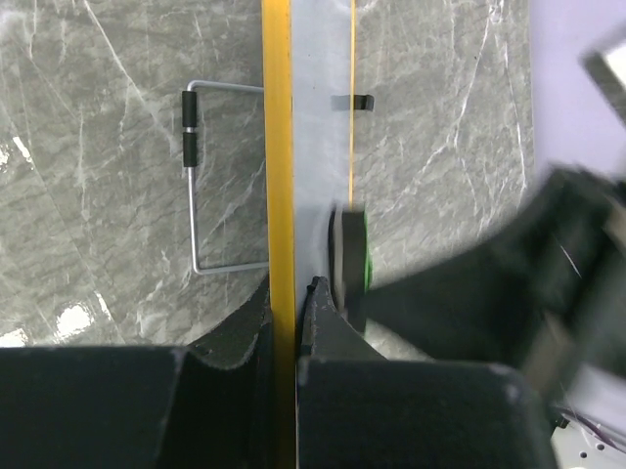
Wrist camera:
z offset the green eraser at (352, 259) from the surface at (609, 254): 0.069 m
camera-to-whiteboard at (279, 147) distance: 0.090 m
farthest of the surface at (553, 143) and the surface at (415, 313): The surface at (553, 143)
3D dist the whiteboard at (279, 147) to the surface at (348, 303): 0.130 m
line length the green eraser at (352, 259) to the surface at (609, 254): 0.106 m
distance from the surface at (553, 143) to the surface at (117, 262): 0.620 m
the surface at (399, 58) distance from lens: 0.396 m
